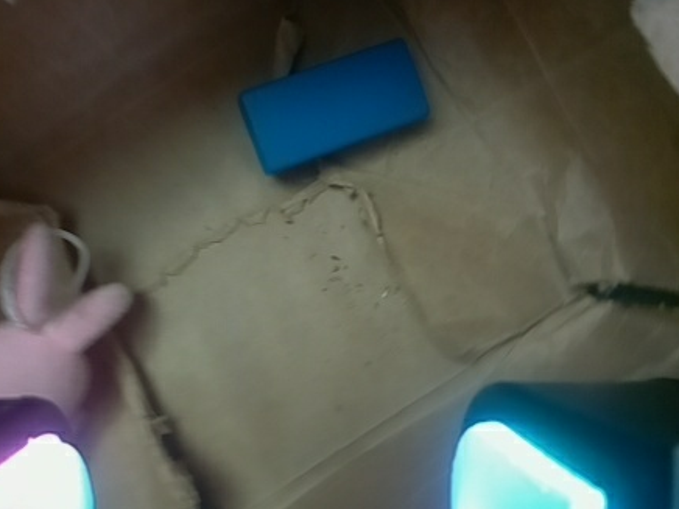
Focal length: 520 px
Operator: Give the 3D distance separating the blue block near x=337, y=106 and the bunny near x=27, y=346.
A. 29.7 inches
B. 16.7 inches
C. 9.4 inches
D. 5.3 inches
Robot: D. 5.3 inches
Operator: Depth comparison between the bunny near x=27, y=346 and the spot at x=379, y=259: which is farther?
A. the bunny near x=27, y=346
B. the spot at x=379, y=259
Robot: B. the spot at x=379, y=259
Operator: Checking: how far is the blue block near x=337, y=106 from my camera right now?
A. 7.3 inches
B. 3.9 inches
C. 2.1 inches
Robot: A. 7.3 inches
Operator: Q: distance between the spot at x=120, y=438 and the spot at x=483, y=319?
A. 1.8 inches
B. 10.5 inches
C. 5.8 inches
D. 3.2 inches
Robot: C. 5.8 inches
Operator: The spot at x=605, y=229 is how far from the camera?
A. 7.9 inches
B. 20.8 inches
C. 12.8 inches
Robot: A. 7.9 inches
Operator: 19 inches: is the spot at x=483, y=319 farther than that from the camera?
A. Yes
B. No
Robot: B. No
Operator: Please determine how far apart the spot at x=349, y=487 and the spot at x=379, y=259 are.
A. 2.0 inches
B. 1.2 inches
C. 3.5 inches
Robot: C. 3.5 inches
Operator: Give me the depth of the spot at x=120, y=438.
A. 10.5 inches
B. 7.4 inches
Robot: B. 7.4 inches
